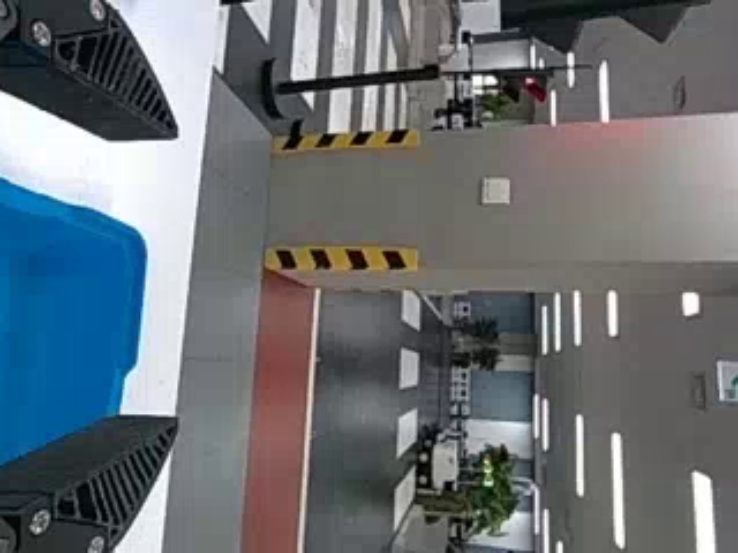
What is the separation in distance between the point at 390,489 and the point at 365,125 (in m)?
4.443

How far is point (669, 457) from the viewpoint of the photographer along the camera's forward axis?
4.325 meters

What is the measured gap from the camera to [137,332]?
0.428 metres

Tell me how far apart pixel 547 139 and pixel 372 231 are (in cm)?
93.3

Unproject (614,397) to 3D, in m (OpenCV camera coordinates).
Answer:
(2.996, 1.482, 6.157)

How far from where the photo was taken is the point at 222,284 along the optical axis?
218.0 cm

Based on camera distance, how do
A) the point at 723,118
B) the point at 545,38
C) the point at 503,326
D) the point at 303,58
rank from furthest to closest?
the point at 503,326
the point at 303,58
the point at 723,118
the point at 545,38

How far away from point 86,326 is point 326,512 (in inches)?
150.82

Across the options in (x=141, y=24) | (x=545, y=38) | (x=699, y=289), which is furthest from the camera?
(x=699, y=289)

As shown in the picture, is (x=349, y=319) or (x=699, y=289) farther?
(x=349, y=319)

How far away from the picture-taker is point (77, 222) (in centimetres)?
36.6

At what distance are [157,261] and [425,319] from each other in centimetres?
897.5

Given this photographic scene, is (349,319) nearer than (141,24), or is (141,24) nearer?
(141,24)

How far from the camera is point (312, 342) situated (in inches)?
137.80

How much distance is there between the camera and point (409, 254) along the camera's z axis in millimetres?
2400

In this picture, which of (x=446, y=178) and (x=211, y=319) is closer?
(x=211, y=319)

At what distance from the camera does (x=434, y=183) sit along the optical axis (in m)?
2.444

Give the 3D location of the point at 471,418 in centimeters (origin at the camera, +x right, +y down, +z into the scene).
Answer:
(267.3, 371.5, 1315.0)

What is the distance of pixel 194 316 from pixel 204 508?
80.3 centimetres

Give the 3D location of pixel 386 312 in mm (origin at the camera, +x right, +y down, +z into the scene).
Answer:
(199, 422, 5922)

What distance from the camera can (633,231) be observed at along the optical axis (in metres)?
2.194

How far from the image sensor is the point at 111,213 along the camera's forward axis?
499 millimetres

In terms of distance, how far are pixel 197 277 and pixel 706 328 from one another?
11.712ft
